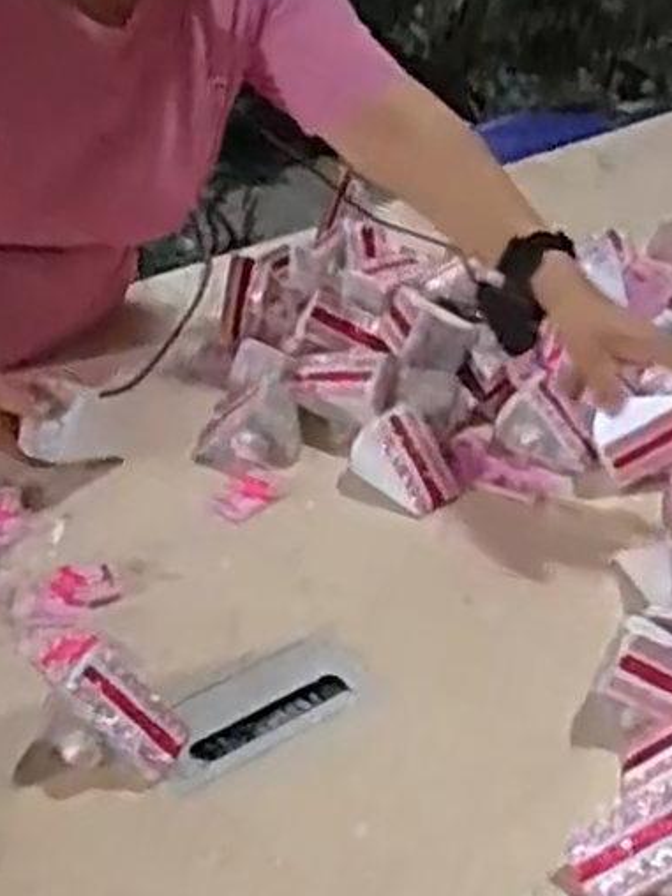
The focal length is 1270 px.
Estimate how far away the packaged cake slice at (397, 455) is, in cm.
105.4
